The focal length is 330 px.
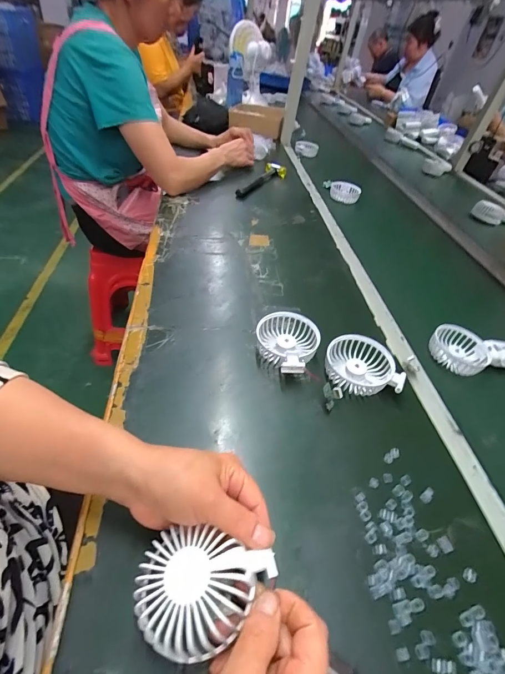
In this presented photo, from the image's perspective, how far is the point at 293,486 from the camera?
13.71 inches

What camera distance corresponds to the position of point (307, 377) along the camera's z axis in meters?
0.455

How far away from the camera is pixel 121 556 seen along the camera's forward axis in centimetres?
28.9

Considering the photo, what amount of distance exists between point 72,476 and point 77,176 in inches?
34.09

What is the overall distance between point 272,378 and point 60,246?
1.763 m

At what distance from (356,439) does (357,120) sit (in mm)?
2377

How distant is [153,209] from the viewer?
3.120ft

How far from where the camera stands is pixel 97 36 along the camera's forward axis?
2.393 ft

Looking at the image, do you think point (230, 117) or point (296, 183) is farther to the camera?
point (230, 117)

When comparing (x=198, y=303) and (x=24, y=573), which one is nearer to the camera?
(x=24, y=573)

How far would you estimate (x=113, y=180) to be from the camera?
2.962 feet

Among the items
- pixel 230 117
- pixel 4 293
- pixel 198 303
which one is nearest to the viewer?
pixel 198 303

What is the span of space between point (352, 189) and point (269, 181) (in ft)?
0.846

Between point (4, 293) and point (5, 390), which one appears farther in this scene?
point (4, 293)

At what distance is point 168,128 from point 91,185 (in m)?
0.367

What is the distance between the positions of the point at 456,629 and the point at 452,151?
2.097 meters

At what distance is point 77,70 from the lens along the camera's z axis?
0.761m

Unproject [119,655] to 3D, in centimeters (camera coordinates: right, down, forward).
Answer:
(-10.0, 23.9, 24.9)

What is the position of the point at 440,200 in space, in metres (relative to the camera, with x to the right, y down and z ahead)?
(0.892, -0.647, 1.572)

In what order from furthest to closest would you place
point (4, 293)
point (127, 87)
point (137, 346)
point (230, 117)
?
point (4, 293) → point (230, 117) → point (127, 87) → point (137, 346)

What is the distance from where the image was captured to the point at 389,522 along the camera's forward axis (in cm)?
33.1

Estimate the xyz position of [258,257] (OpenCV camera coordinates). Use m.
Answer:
(0.013, -0.160, 0.667)

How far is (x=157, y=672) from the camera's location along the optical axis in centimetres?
24.6
